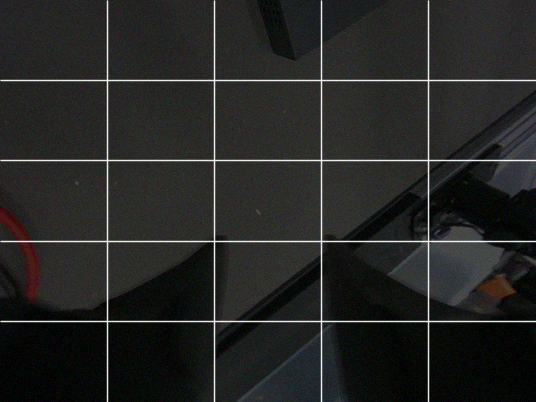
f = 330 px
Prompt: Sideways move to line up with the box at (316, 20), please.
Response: 2.5 cm to the right.

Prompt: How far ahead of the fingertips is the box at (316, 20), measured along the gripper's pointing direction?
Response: 13.2 cm.

